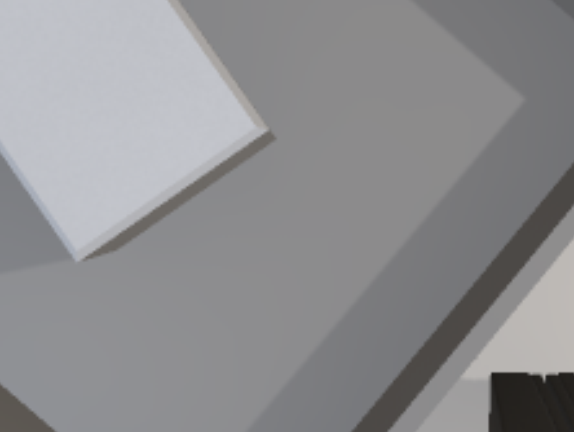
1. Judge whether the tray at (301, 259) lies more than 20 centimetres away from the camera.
no
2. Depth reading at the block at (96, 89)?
In this image, the depth of the block at (96, 89) is roughly 10.2 centimetres.
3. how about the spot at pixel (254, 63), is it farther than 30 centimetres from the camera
no
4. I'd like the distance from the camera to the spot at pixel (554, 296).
The distance between the lens and the spot at pixel (554, 296) is 12.6 centimetres.
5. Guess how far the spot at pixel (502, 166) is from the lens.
The spot at pixel (502, 166) lies at roughly 12.2 centimetres from the camera.
